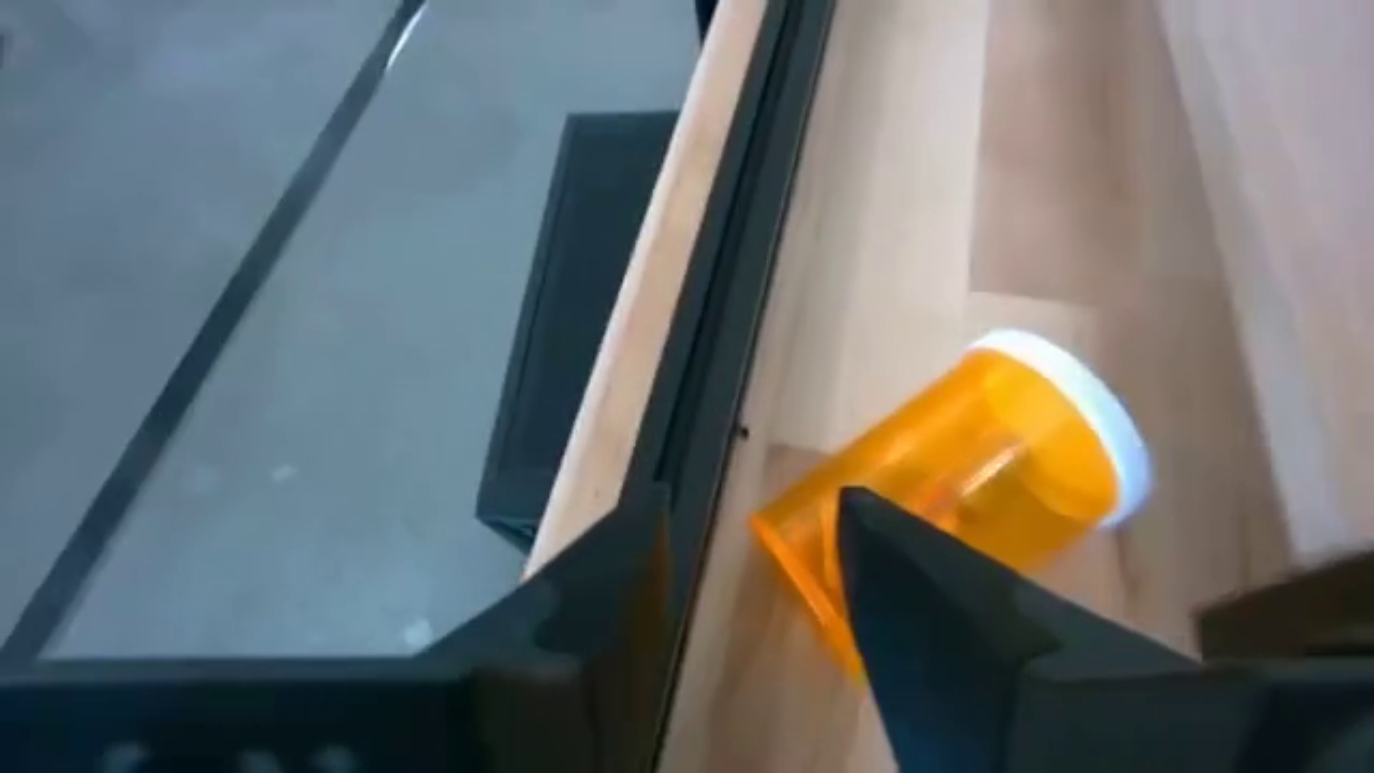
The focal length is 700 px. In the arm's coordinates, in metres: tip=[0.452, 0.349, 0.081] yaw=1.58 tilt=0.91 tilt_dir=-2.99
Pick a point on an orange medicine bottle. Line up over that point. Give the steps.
Orange medicine bottle: pixel (969, 473)
Where the gripper would land: (782, 605)
Offset right in the picture ≈ 0.037 m
Offset up in the picture ≈ 0.011 m
Picture right, in the arm's axes = (cos(yaw), sin(yaw)) = (cos(1.58), sin(1.58)) = (-0.009, 1.000)
Picture up, in the arm's axes = (-sin(yaw), cos(yaw)) = (-1.000, -0.009)
Move = offset right × picture right + offset up × picture up = 0.037 × (-0.009, 1.000) + 0.011 × (-1.000, -0.009) = (-0.011, 0.037) m
Target = tip + move = (0.452, 0.349) + (-0.011, 0.037) = (0.441, 0.386) m
Distance to move = √((-0.011)² + 0.037²) = 0.039 m
Lined up to begin with (within 0.02 m)? 0.039 ≥ 0.02, so no
